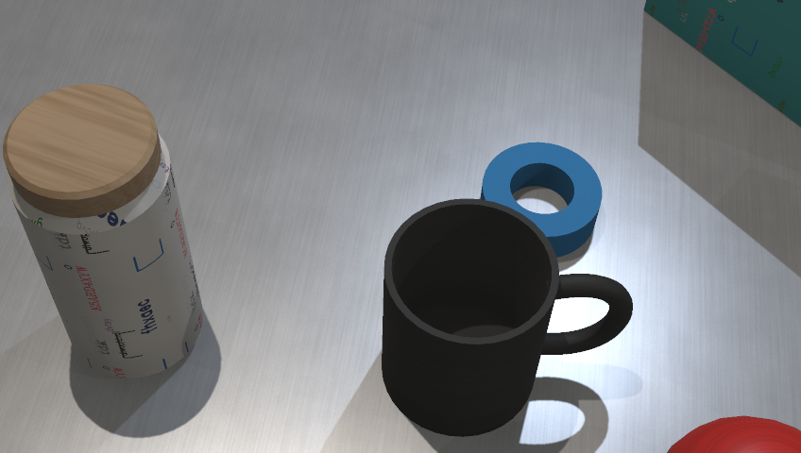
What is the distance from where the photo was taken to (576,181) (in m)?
0.567

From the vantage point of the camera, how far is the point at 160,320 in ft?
1.585

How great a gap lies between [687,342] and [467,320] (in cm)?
10.4

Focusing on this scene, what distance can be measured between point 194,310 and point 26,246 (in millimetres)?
107

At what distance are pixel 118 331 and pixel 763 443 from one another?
0.262 meters

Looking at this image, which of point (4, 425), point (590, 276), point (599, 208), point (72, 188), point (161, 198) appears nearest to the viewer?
point (72, 188)

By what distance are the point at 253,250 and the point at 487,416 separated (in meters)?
0.147

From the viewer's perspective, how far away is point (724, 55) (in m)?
0.633

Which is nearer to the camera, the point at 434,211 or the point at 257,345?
the point at 434,211

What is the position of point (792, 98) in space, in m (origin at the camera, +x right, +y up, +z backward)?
(0.210, 0.069, -0.610)

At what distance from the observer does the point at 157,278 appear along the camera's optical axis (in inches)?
18.18

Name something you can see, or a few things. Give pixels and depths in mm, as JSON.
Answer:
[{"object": "jar", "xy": [106, 226], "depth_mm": 422}]

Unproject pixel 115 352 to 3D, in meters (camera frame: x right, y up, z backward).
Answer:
(-0.123, -0.054, -0.491)

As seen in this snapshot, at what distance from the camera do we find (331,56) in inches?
25.17

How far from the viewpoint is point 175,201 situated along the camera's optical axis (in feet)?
1.483

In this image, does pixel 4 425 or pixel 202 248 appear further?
pixel 202 248

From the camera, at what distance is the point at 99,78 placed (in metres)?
0.625

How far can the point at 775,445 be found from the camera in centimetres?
42.7
